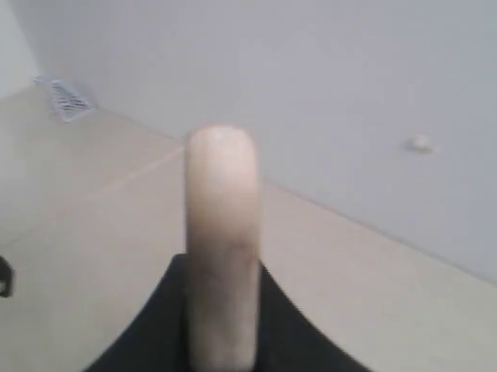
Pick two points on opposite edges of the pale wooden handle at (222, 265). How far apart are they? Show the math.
True size ≈ 1.1 cm
Opposite edges: (188, 265), (258, 265)
Size in pixels = 258 - 188 = 70 px
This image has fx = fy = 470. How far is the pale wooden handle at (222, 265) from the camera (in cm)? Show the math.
Depth = focal length * true size / size in pixels = 470 * 1.1 / 70 = 7.4 cm
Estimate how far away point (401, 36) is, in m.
0.380
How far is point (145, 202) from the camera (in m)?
0.770
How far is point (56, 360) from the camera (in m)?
0.514
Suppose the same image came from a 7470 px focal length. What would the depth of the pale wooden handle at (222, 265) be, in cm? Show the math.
Depth = focal length * true size / size in pixels = 7470 * 1.1 / 70 = 117.4 cm
